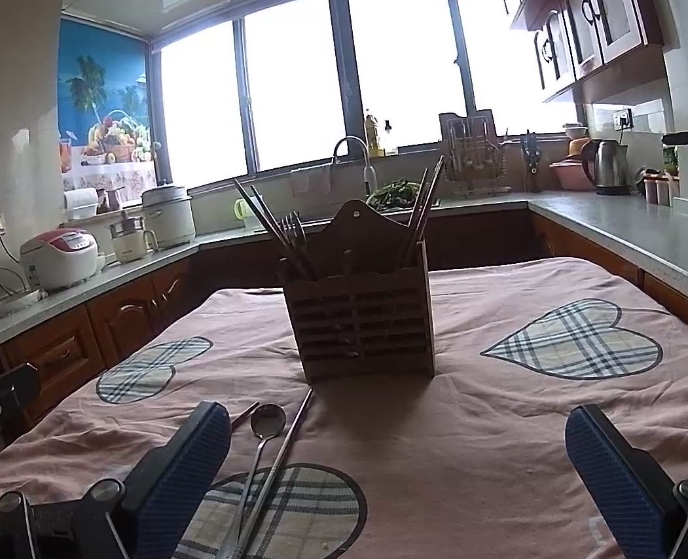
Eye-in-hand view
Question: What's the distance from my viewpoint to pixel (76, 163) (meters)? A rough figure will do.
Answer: ~1.75 meters

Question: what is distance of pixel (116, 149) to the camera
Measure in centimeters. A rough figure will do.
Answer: ~207 centimeters

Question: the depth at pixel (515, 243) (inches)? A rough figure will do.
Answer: ~56 inches

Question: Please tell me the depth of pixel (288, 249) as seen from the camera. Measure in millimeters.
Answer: ~429 millimeters

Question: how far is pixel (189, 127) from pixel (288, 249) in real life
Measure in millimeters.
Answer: ~2446 millimeters

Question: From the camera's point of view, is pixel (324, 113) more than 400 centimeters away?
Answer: no

